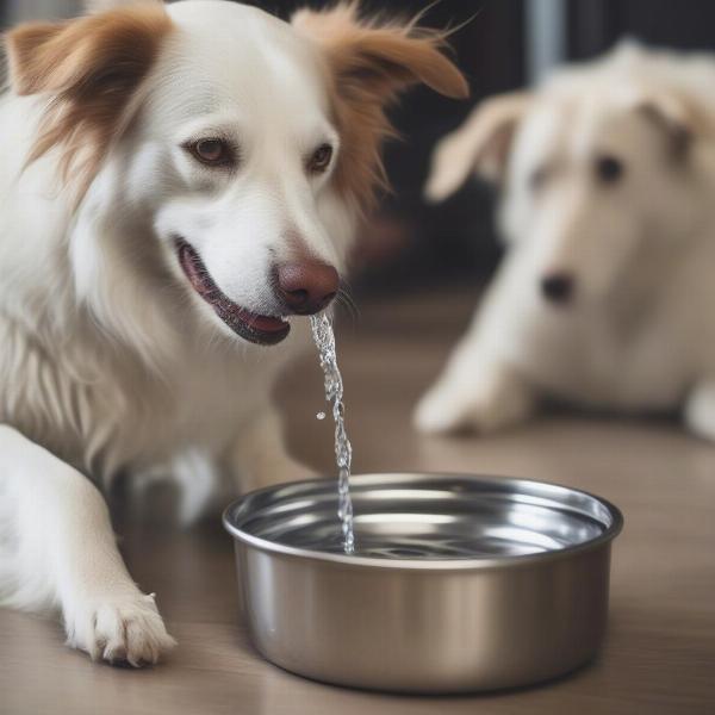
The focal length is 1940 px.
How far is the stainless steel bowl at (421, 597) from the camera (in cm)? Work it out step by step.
Edges: (223, 522), (622, 522)
Physical size ≈ 21.0 cm
Size in pixels = 622 - 223 = 399 px
Depth = focal length · physical size / size in pixels = 1940 · 21.0 / 399 = 102.1 cm
